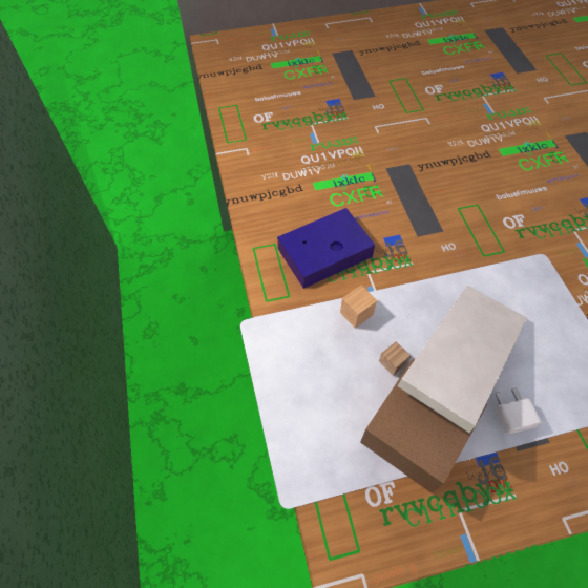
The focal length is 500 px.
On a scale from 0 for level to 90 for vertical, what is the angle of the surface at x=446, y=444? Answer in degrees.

around 0°

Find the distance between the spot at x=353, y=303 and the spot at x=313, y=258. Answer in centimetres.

around 9 cm

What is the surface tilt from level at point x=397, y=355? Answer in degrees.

around 0°

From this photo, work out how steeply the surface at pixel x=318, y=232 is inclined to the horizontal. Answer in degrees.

around 0°

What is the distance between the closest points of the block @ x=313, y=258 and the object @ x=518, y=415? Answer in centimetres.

around 25 cm

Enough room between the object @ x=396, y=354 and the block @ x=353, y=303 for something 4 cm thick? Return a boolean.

true

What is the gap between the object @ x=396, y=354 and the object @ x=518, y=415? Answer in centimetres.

around 11 cm

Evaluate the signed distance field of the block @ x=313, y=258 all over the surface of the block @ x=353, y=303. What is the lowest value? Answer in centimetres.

around 5 cm

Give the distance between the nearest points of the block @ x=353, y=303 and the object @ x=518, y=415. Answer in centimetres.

around 18 cm

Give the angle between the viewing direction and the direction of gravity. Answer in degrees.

around 31°

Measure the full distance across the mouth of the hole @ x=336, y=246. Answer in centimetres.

around 2 cm

